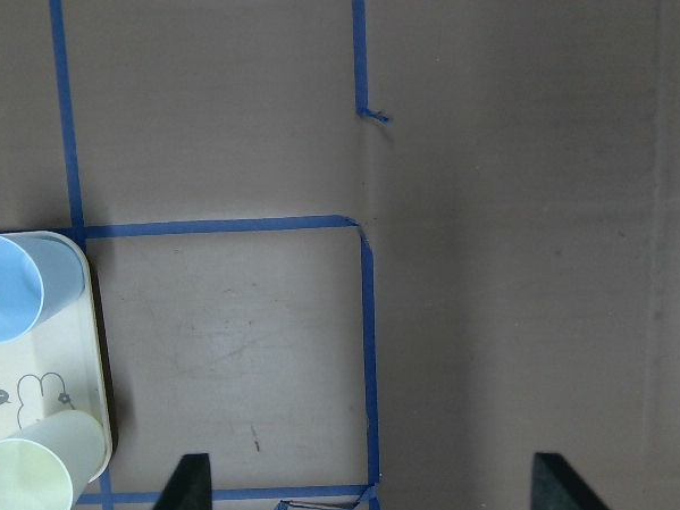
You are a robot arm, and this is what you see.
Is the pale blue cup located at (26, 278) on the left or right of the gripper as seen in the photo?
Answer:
left
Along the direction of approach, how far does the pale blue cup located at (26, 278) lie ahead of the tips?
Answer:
28.7 centimeters
